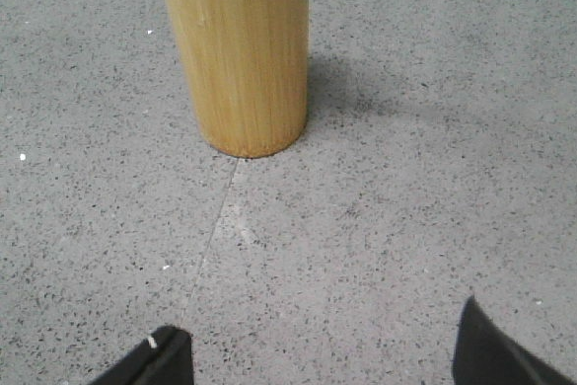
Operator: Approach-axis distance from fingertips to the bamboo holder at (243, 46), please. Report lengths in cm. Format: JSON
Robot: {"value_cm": 18.2}
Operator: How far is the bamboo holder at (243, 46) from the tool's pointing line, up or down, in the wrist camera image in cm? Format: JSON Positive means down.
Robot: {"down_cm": -6.8}
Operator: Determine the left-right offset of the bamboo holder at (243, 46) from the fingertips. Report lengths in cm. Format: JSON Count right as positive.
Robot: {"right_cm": -4.1}
